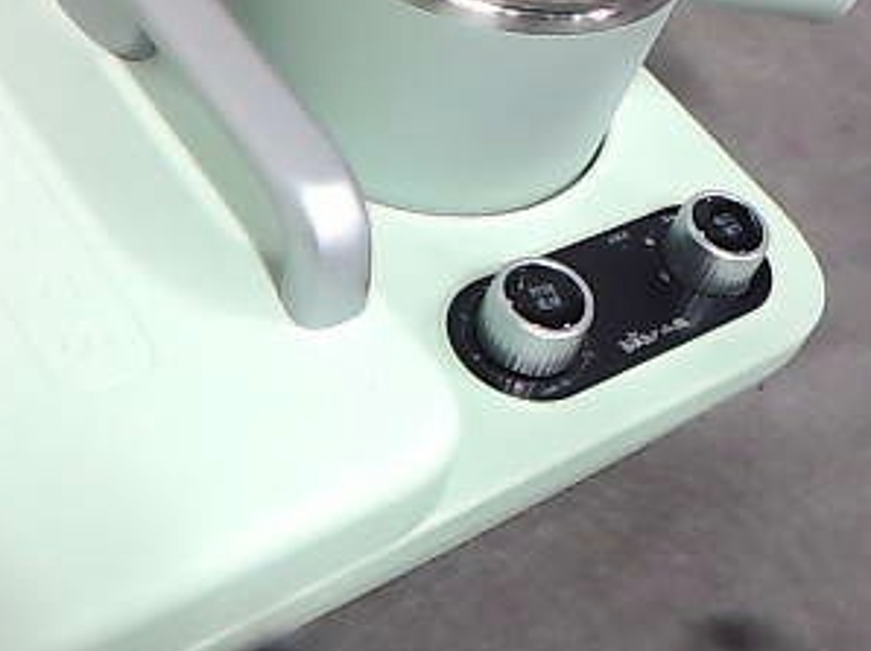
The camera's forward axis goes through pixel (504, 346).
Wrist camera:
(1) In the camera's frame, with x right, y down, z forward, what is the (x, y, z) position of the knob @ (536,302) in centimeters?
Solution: 1.0, -1.4, 40.9
